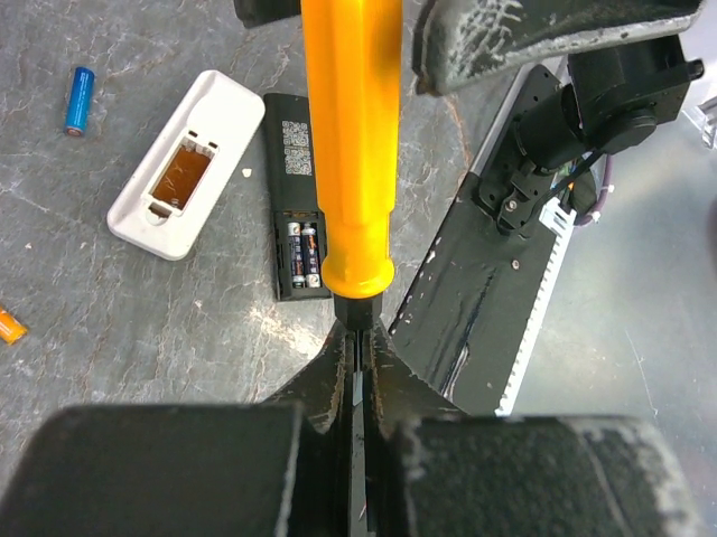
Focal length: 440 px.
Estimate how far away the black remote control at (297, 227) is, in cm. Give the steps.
Physical size ≈ 15.1 cm
Endpoints: (287, 94), (303, 299)
Size in pixels = √((303 - 287)² + (299 - 94)²) = 206 px
Distance from the camera = focal length × physical size / size in pixels = 440 × 15.1 / 206 = 32.3 cm
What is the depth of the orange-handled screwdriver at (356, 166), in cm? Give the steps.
Physical size ≈ 1.7 cm
Endpoints: (315, 166), (397, 166)
Size in pixels = 397 - 315 = 82 px
Distance from the camera = focal length × physical size / size in pixels = 440 × 1.7 / 82 = 9.1 cm
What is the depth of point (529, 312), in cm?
39.3
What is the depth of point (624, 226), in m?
0.482
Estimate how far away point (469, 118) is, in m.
0.417
